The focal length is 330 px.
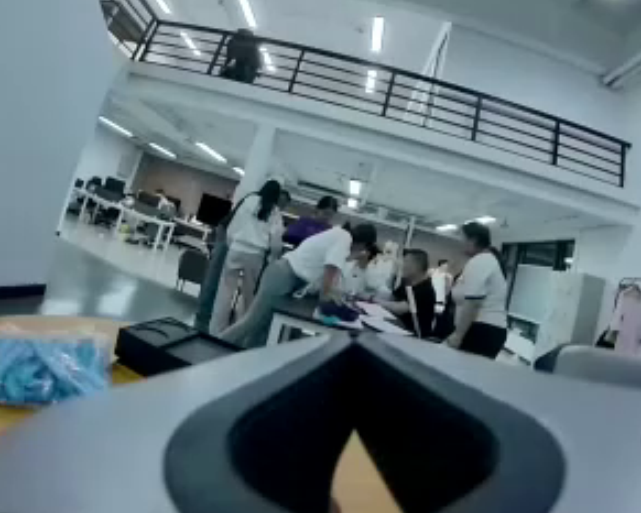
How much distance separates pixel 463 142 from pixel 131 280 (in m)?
4.475

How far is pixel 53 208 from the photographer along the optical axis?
2259mm

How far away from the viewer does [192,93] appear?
397.6cm

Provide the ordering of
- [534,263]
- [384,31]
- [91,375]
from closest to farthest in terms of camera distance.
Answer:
[91,375] → [384,31] → [534,263]

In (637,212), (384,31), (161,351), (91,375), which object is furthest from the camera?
(384,31)

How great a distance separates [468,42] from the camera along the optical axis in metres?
3.821

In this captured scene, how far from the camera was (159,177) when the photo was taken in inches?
287.18

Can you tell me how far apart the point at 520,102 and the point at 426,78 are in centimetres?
145.0

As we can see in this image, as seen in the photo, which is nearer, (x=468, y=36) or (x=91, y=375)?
(x=91, y=375)

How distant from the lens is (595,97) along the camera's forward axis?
3.663 meters

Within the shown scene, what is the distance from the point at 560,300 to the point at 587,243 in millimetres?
1085

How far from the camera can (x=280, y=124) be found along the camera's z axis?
3.892 meters

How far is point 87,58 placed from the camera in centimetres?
191.5

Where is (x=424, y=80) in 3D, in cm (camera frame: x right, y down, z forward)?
(135.8, -229.5, 380.2)

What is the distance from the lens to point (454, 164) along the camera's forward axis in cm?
375.5

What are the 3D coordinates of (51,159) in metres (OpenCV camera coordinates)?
(-1.981, -0.590, 2.042)

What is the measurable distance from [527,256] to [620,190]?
10.266ft

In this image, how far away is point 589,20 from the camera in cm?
333.8

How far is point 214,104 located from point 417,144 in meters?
2.685

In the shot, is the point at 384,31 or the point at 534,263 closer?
the point at 384,31

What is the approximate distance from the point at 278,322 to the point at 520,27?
507.9cm

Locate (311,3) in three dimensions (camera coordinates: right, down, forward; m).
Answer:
(-0.271, -4.586, 4.940)
